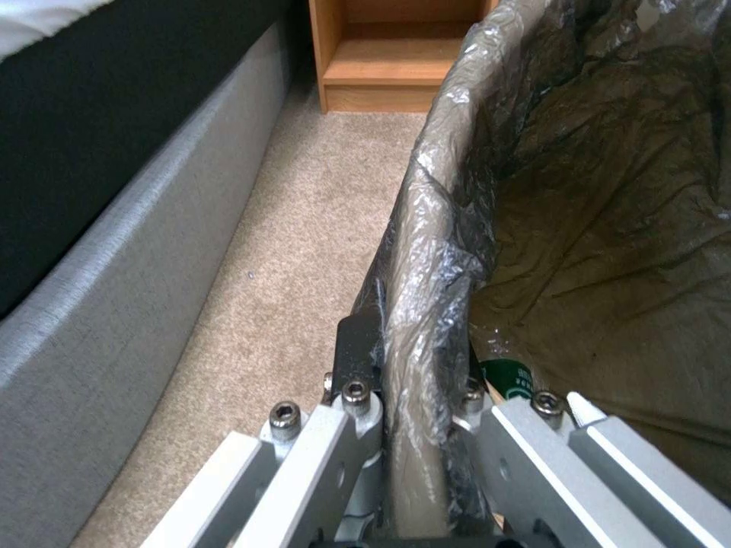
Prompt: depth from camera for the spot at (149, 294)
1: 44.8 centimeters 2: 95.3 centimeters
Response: 1

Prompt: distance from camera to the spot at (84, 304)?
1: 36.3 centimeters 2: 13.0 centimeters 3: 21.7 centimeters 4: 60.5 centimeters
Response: 1

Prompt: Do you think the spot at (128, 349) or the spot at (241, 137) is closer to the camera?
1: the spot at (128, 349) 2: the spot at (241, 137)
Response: 1

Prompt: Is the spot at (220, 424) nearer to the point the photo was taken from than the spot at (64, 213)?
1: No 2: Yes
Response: 1

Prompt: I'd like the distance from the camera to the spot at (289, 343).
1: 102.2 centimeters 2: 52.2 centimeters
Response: 2

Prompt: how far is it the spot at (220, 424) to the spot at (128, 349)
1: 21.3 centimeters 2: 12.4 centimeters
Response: 2

